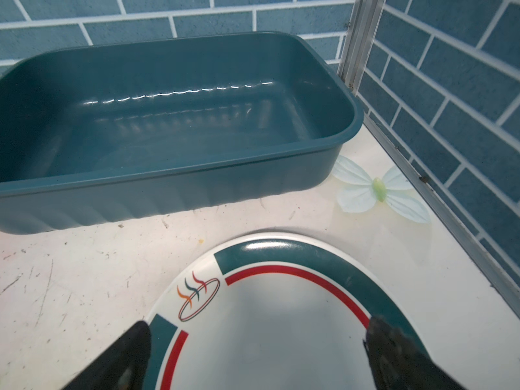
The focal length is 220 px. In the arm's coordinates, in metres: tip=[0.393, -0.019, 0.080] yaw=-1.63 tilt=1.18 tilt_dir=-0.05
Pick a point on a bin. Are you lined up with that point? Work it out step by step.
Bin: at (173, 171)
Going straight down, the gripper lands at: (254, 357)
Error right in the image ≈ -0.056 m
Error up in the image ≈ 0.095 m
Image right, in the arm's axes = (cos(yaw), sin(yaw)) = (cos(-1.63), sin(-1.63)) = (-0.059, -0.998)
Image up, in the arm's axes = (-sin(yaw), cos(yaw)) = (0.998, -0.059)
Move = error right × image right + error up × image up = -0.056 × (-0.059, -0.998) + 0.095 × (0.998, -0.059) = (0.098, 0.050) m
Target = tip + move = (0.393, -0.019) + (0.098, 0.050) = (0.491, 0.031) m
Distance to move = √(0.098² + 0.050²) = 0.110 m
Lined up (within 0.02 m)? 0.110 ≥ 0.02, so no
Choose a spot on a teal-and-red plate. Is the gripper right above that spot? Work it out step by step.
Teal-and-red plate: at (275, 321)
Going straight down, the gripper lands at: (254, 357)
Error right in the image ≈ 0.015 m
Error up in the image ≈ 0.021 m
Image right, in the arm's axes = (cos(yaw), sin(yaw)) = (cos(-1.63), sin(-1.63)) = (-0.059, -0.998)
Image up, in the arm's axes = (-sin(yaw), cos(yaw)) = (0.998, -0.059)
Move = error right × image right + error up × image up = 0.015 × (-0.059, -0.998) + 0.021 × (0.998, -0.059) = (0.020, -0.016) m
Target = tip + move = (0.393, -0.019) + (0.020, -0.016) = (0.413, -0.035) m
Distance to move = √(0.020² + (-0.016)²) = 0.026 m
Lined up (within 0.02 m)? 0.026 ≥ 0.02, so no
